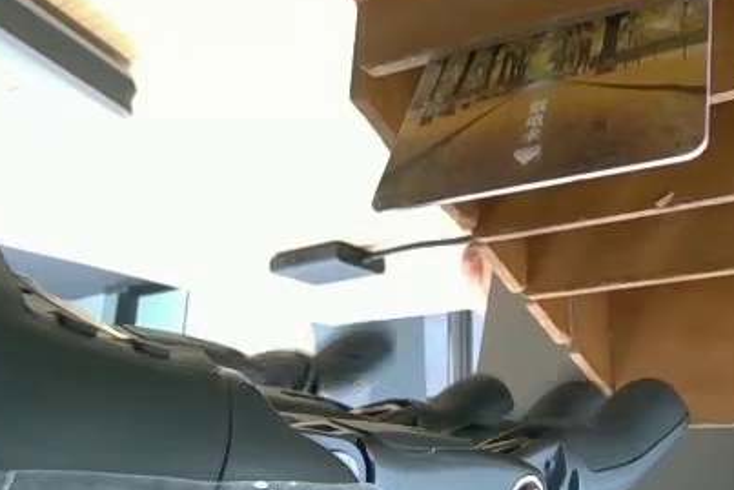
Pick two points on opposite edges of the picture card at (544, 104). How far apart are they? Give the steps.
Actual size ≈ 5.7 cm
Edges: (389, 139), (706, 69)
Size in pixels = √((706 − 389)² + (139 − 69)²) = 325 px
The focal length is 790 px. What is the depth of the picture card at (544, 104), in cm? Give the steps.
Distance from the camera = focal length × actual size / size in pixels = 790 × 5.7 / 325 = 13.9 cm
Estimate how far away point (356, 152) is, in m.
0.41
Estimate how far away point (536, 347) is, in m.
0.39
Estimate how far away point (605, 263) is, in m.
0.20
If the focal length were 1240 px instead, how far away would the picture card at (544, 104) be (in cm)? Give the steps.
Distance from the camera = focal length × actual size / size in pixels = 1240 × 5.7 / 325 = 21.7 cm
